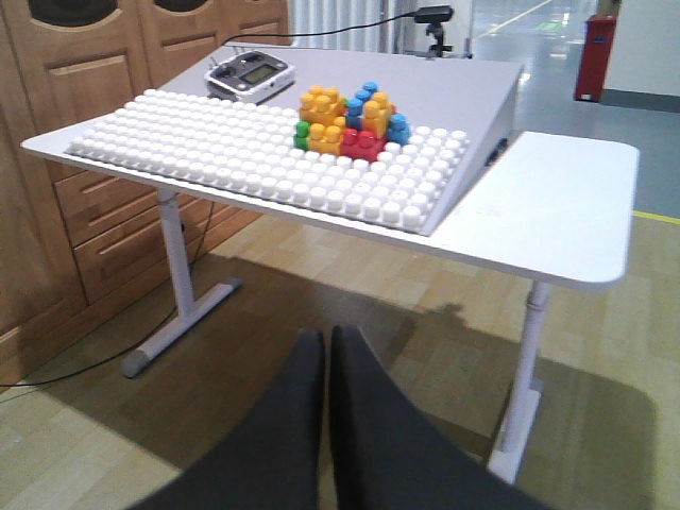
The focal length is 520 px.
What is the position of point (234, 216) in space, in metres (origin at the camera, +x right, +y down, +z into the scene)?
(-0.368, -0.067, 2.072)

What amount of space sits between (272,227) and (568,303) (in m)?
1.13

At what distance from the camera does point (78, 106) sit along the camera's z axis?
1.38 meters

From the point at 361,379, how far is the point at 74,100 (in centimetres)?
148.2

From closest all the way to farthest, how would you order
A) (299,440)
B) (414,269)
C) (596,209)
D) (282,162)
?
(299,440), (596,209), (282,162), (414,269)

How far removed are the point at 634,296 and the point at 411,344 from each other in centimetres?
77.1

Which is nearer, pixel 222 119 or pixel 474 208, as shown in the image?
pixel 474 208

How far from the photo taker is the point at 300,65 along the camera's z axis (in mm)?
1222

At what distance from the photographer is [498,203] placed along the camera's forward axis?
2.700 ft

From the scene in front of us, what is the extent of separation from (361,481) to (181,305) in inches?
61.08

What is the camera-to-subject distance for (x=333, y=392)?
100mm

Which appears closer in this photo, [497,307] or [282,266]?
[497,307]

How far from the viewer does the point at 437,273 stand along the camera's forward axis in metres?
1.85

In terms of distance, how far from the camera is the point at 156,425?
1.26 meters

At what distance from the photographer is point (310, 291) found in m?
1.75

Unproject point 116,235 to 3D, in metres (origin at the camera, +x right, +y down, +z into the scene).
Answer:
(-0.634, 0.006, 1.582)

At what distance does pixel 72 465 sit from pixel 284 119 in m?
0.89

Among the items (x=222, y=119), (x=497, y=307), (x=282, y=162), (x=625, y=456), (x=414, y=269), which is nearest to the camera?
(x=282, y=162)

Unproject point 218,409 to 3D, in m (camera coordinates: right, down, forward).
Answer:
(-0.270, 0.437, 1.303)

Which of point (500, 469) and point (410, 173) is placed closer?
point (410, 173)

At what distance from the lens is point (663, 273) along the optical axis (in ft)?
5.89

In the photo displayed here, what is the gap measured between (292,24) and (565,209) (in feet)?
5.45

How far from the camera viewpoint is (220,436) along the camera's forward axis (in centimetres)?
123.3
